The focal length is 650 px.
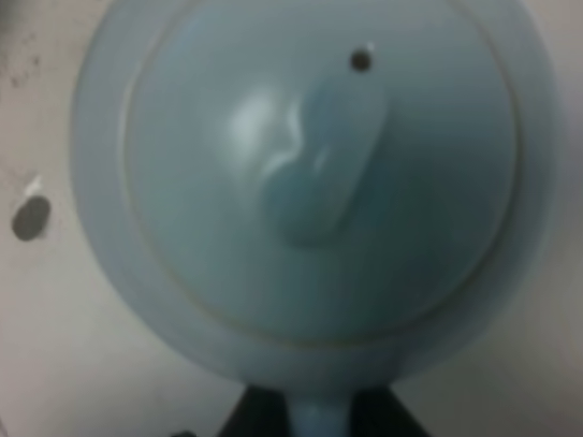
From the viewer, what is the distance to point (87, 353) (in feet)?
0.519

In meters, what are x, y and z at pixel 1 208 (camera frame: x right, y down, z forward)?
(-0.069, -0.002, 0.157)

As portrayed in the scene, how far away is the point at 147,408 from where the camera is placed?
0.518 feet

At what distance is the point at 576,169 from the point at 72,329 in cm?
12.8

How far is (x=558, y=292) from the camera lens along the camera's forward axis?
0.162 meters

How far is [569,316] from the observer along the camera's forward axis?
0.162m

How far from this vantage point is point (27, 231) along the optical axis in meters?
0.158

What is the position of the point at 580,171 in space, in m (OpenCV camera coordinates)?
(0.071, -0.012, 0.162)

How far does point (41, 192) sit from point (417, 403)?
10.4cm

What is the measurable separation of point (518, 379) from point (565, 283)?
0.086 ft

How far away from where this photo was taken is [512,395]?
162mm

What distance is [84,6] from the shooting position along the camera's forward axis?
15.7cm

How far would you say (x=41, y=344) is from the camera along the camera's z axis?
0.517ft

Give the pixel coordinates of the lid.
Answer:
(315, 160)

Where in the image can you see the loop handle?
(315, 432)
